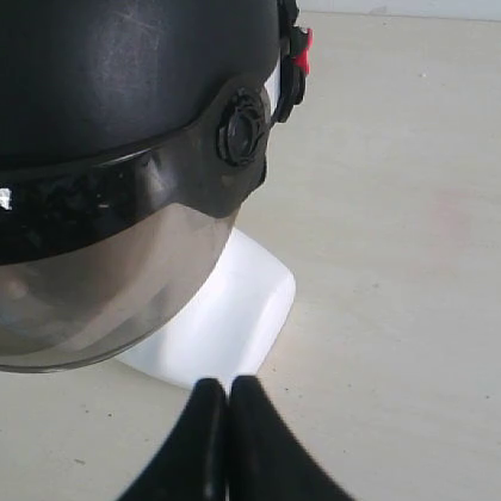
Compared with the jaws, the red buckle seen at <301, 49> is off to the right.
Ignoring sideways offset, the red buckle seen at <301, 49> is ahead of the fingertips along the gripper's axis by 0.253 m.
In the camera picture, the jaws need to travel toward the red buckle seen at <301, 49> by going up.
